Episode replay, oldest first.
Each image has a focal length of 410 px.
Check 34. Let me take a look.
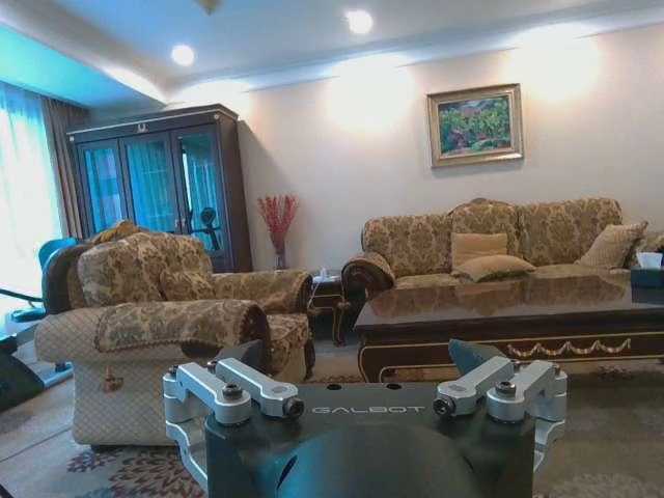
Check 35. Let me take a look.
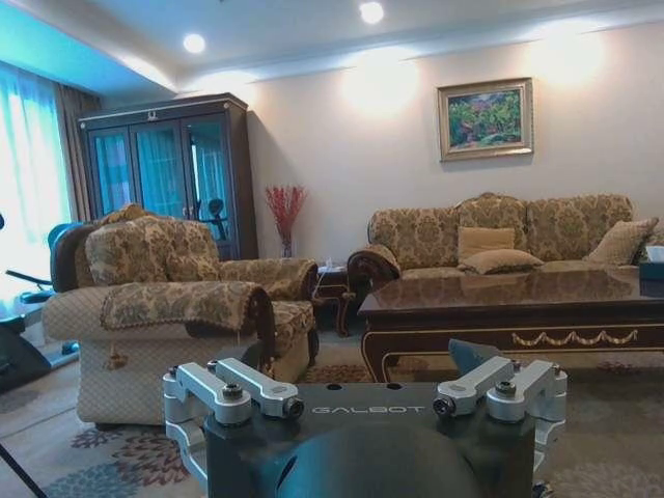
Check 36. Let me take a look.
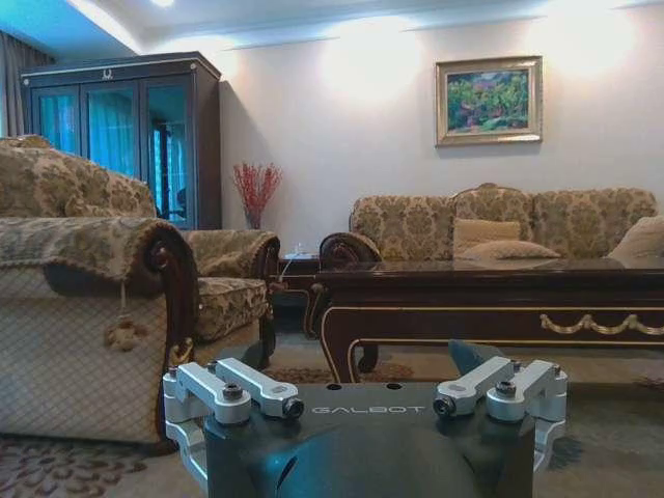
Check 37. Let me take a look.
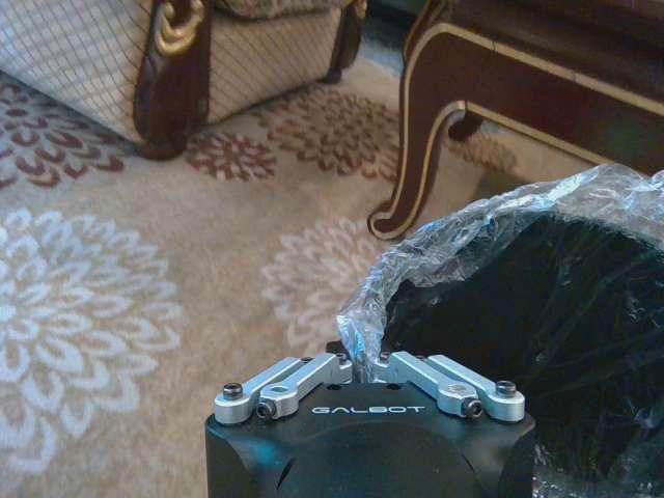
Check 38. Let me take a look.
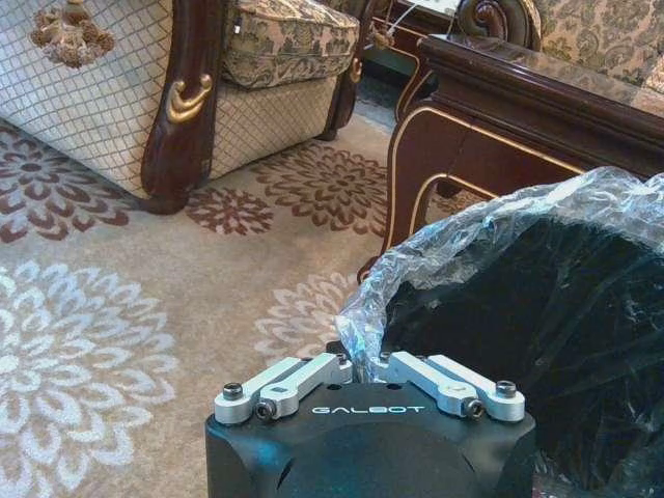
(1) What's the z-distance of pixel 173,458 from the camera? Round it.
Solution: About 0.5 m.
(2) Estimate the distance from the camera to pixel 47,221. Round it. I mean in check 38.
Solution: About 0.8 m.
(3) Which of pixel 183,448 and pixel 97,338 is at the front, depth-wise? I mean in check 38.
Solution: Pixel 183,448.
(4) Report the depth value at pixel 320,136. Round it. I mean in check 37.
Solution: About 1.2 m.
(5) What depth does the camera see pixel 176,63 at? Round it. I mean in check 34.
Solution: About 3.7 m.
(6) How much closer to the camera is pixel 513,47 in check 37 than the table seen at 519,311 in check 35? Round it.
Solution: 1.0 m.
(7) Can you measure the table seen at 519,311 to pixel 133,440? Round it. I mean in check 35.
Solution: About 1.7 m.
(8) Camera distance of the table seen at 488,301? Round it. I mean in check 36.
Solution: About 1.1 m.
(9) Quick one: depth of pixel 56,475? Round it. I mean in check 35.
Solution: About 1.5 m.
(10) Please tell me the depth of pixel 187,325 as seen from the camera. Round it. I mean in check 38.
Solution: About 0.7 m.
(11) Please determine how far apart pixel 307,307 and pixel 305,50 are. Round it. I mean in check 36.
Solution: About 2.2 m.
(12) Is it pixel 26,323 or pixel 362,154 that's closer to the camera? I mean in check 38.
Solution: Pixel 26,323.
